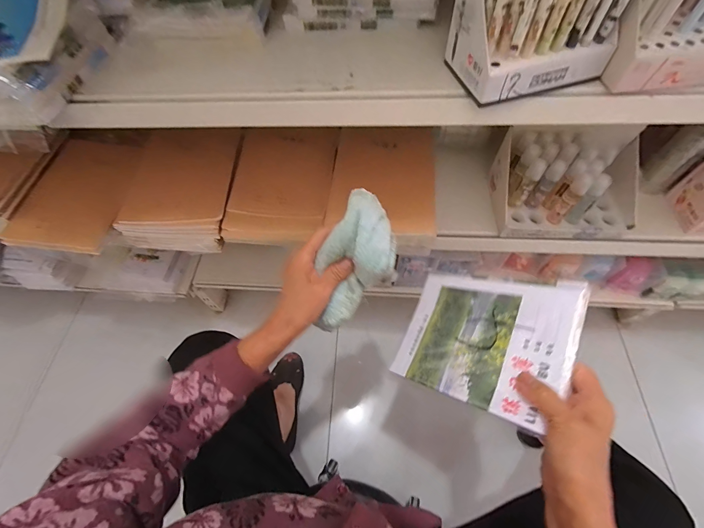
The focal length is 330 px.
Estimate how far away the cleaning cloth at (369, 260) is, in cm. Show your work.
Edges: (384, 208), (318, 327)
Physical span ≈ 15.6 cm
Span in the image = √((384 - 318)² + (327 - 208)²) = 136 px
Distance = focal length · physical span / span in the image = 330 · 15.6 / 136 = 37.9 cm
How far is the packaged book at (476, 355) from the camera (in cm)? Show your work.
Edges: (418, 301), (574, 366)
Physical span ≈ 19.7 cm
Span in the image = √((574 - 418)² + (366 - 301)²) = 169 px
Distance = focal length · physical span / span in the image = 330 · 19.7 / 169 = 38.5 cm
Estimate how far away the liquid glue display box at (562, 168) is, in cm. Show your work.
Edges: (488, 181), (639, 181)
Physical span ≈ 26.7 cm
Span in the image = 639 - 488 = 151 px
Distance = focal length · physical span / span in the image = 330 · 26.7 / 151 = 58.4 cm
